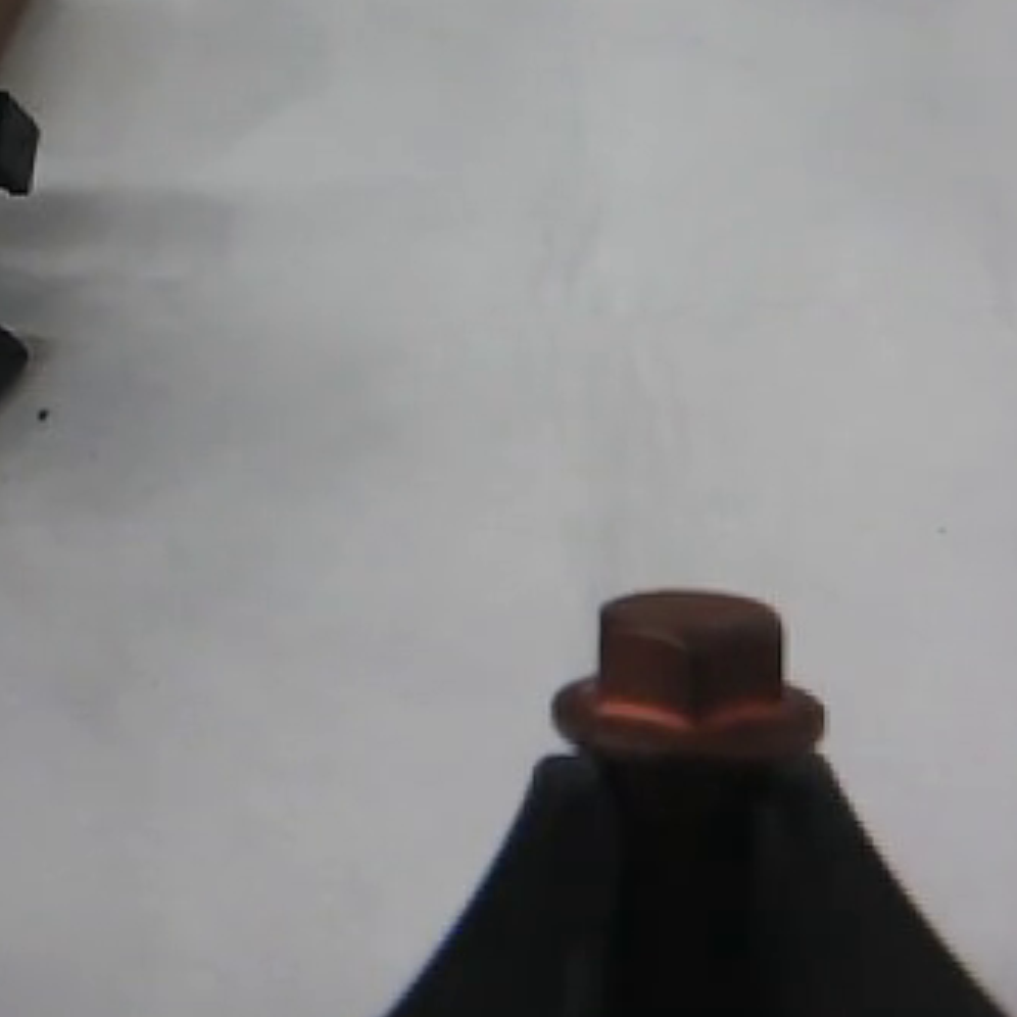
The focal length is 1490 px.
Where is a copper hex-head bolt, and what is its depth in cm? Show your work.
Location: (690, 684)
Edges: (687, 755), (694, 593)
Size in the image = √((694 − 687)² + (755 − 593)²) = 162 px
Physical size ≈ 1.1 cm
Distance = focal length × physical size ÷ size in the image = 1490 × 1.1 ÷ 162 = 10.1 cm
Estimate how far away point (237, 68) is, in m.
0.518
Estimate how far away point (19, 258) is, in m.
0.470
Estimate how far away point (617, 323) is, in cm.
45.3
